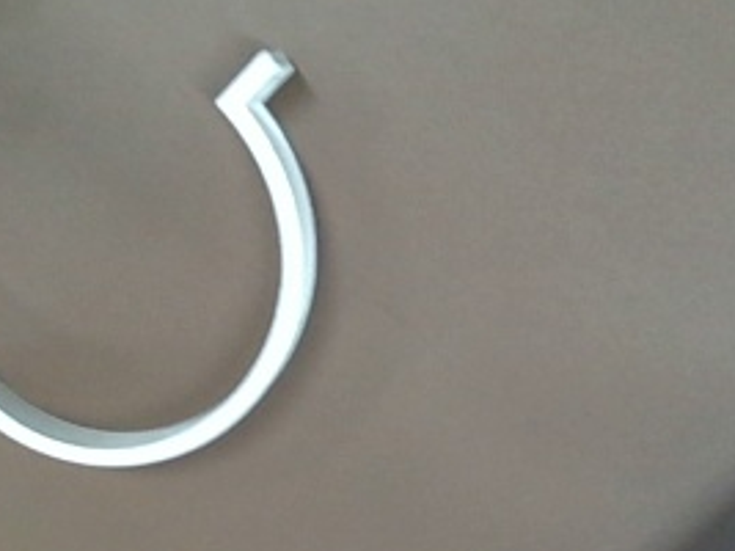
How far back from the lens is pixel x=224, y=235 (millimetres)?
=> about 411 mm
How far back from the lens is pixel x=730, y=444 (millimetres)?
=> about 397 mm
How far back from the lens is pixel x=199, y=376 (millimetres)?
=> about 421 mm
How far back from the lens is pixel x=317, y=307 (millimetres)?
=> about 410 mm
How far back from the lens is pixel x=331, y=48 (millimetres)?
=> about 396 mm
